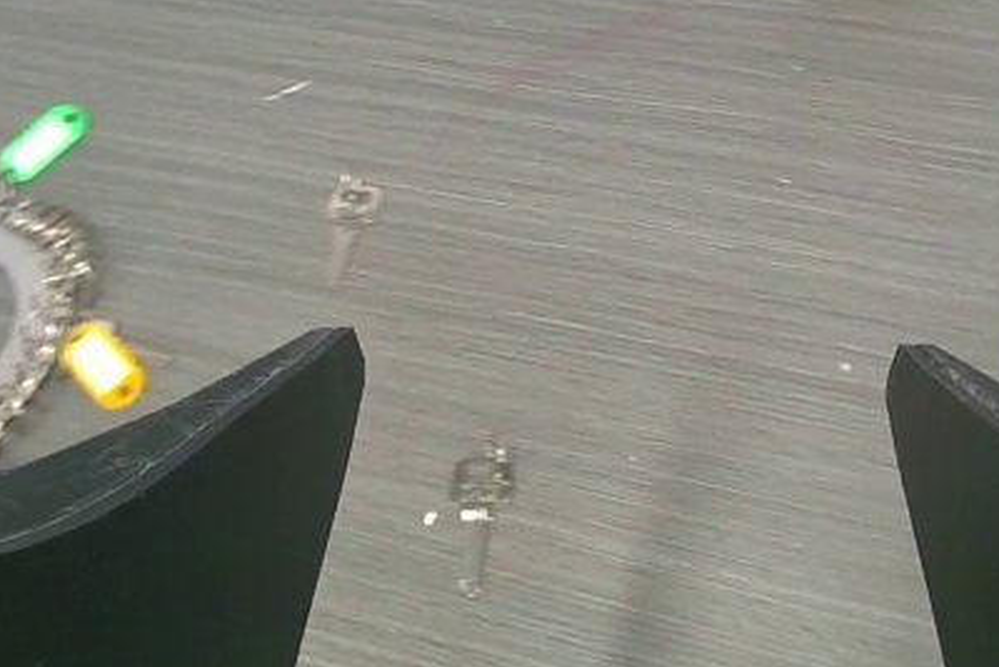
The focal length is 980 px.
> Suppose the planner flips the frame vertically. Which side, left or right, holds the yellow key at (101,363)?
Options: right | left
left
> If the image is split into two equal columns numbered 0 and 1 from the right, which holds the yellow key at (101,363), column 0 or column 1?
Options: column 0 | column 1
column 1
